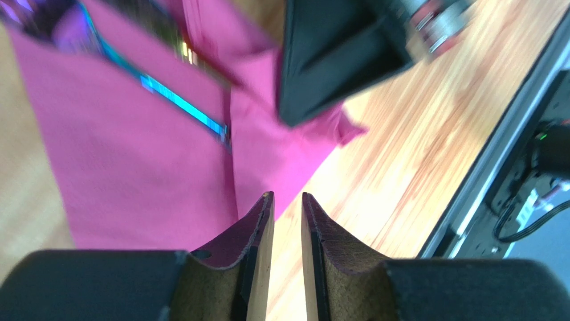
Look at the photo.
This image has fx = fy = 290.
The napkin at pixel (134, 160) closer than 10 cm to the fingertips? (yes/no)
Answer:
Yes.
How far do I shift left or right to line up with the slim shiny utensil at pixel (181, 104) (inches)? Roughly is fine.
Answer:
Close to 2 in to the left.
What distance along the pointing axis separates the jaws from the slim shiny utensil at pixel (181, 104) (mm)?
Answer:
I'd say 43 mm.
